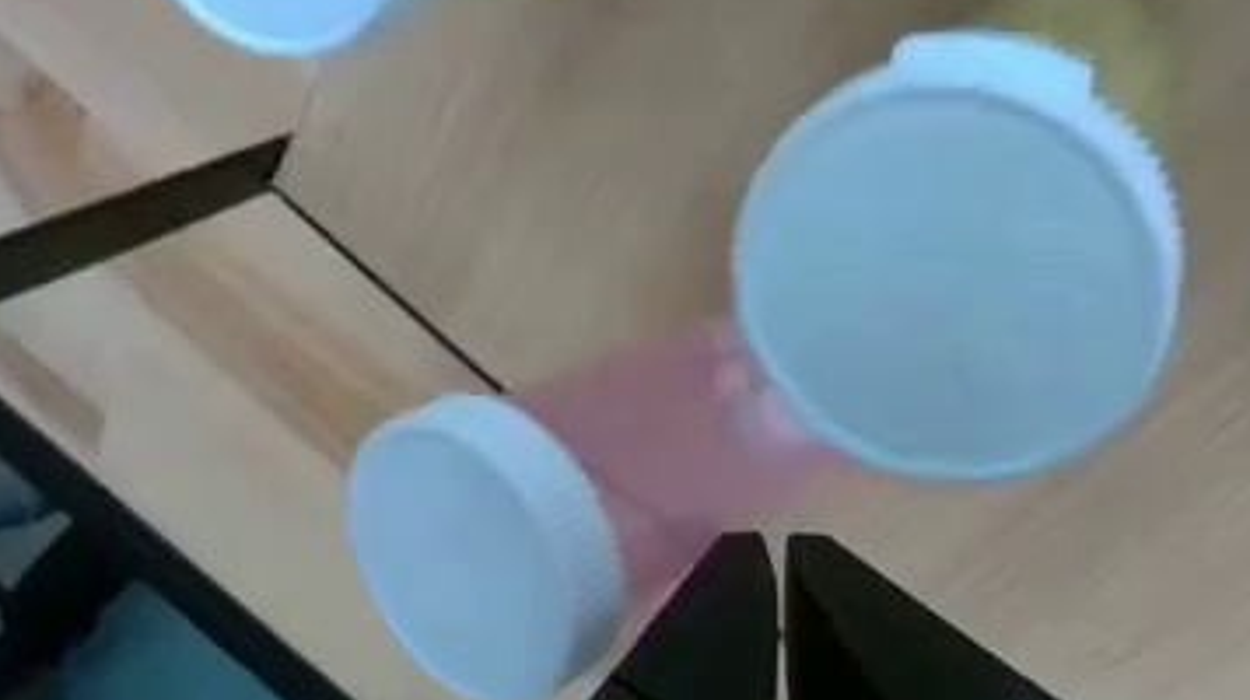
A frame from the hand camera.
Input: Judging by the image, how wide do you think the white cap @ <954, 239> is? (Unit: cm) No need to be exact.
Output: ~3 centimeters
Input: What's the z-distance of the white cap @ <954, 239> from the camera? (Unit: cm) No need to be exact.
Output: ~7 centimeters
